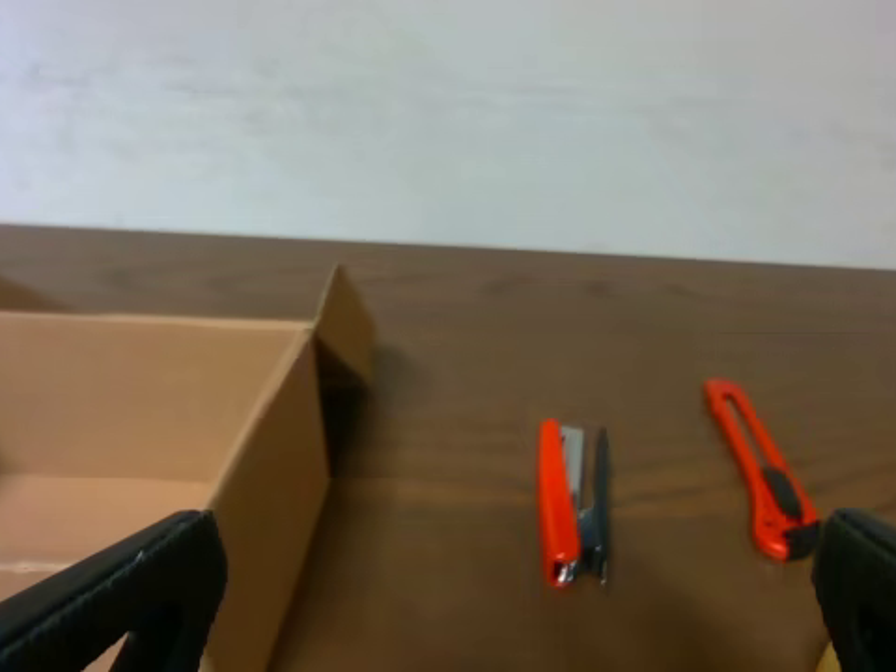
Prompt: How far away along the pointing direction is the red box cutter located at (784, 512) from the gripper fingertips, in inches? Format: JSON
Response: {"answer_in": 6.9}

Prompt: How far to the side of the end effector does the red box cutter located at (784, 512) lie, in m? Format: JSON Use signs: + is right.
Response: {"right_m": 0.141}

